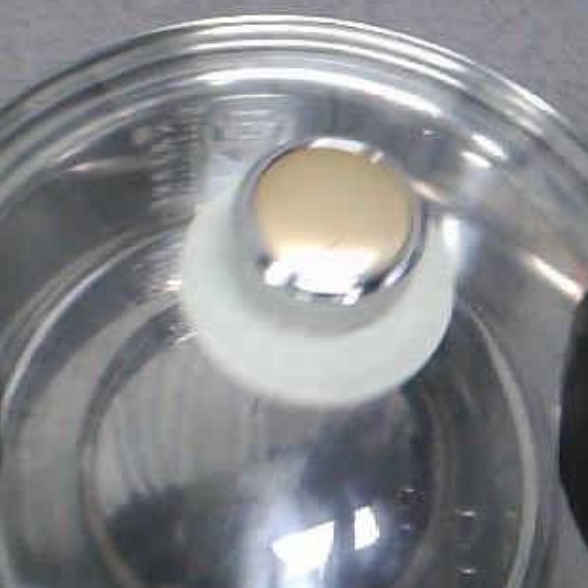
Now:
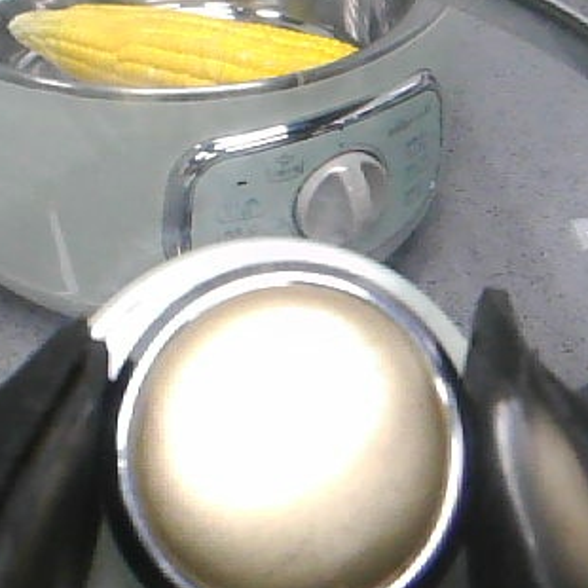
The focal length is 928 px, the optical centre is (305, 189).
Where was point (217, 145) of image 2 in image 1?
out of view
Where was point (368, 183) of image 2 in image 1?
out of view
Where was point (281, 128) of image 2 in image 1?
out of view
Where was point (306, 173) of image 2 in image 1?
out of view
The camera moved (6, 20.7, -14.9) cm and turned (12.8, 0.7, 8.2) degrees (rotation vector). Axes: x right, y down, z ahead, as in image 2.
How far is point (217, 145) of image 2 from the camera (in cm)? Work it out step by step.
Match in image 1: out of view, so can't triangulate
Depth by eye ~ 31.7 cm
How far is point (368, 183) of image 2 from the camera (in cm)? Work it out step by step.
Match in image 1: out of view, so can't triangulate
Depth by eye ~ 34.5 cm
